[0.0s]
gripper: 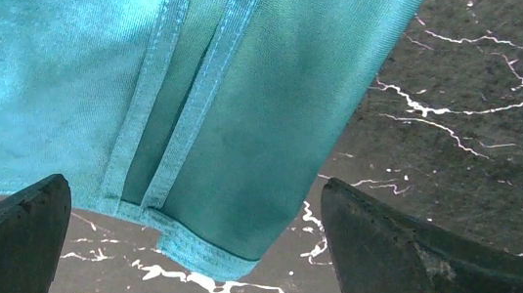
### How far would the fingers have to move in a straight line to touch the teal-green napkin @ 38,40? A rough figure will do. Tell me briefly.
0.07 metres.

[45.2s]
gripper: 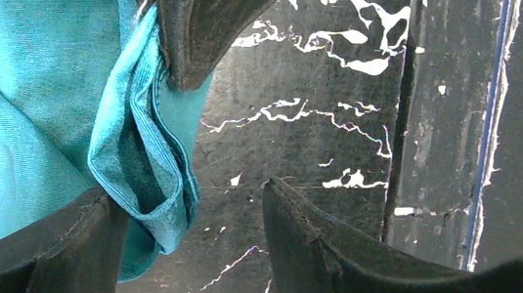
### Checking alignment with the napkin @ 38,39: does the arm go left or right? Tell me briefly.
Left!

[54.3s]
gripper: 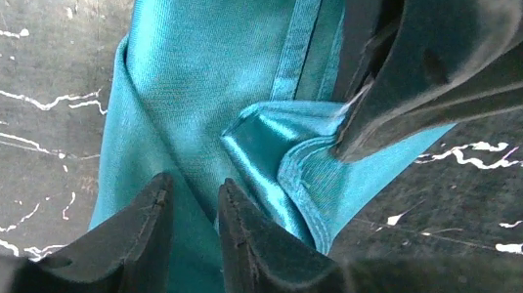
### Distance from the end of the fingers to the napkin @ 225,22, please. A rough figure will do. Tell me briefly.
Looks like 0.06 metres.

